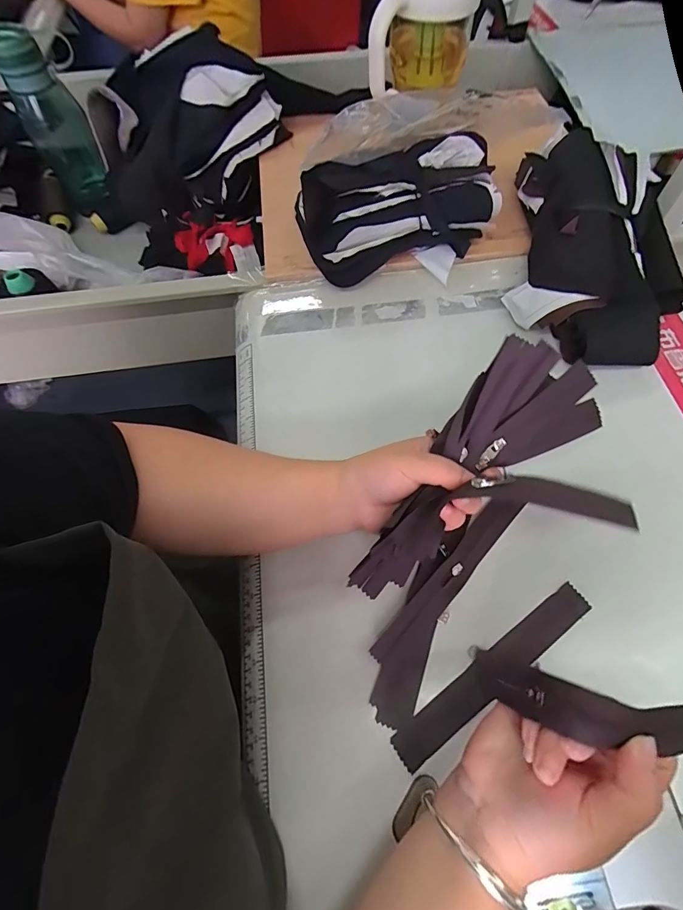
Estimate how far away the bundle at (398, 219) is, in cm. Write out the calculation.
Opposite edges: (301, 235), (494, 183)
True span ≈ 24.4 cm
Apparent span = sqrt((494 - 301)^2 + (235 - 183)^2) = 200 px
Focal length ≈ 420 px
Distance from the camera = focal length * true span / apparent span = 420 * 24.4 / 200 = 51.2 cm
